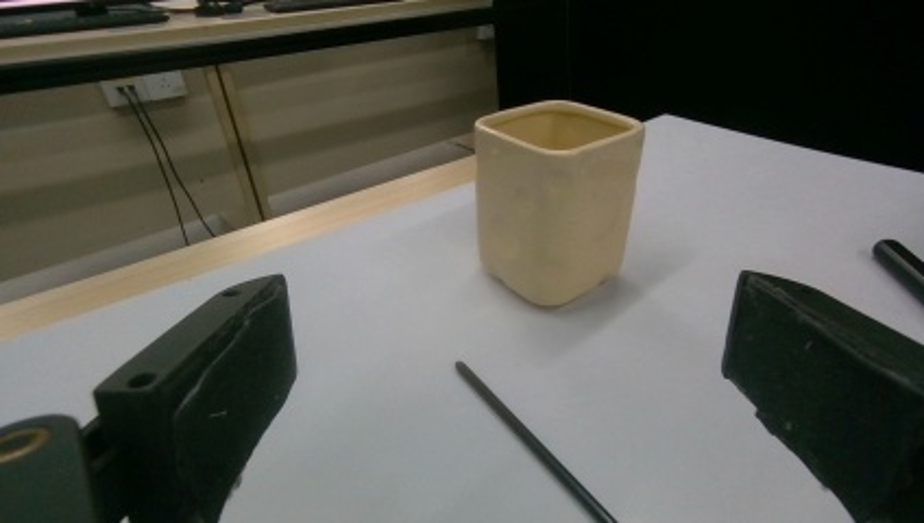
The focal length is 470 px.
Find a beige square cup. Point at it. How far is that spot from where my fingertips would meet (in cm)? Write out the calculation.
Where the fingertips would meet: pixel (503, 293), depth ≈ 11.4 cm
Beige square cup: pixel (565, 238), depth ≈ 27.1 cm
Ahead = object depth - fingertip depth = 27.1 - 11.4 = 15.7 cm
Right of the fingertips ≈ 4.9 cm
Down from the fingertips ≈ -2.1 cm
Total distance = √(ahead² + right² + down²) = √(15.7² + 4.9² + (-2.1)²) = 16.6 cm
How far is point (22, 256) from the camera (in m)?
1.124
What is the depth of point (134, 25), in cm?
124.6
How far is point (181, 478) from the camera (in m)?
0.060
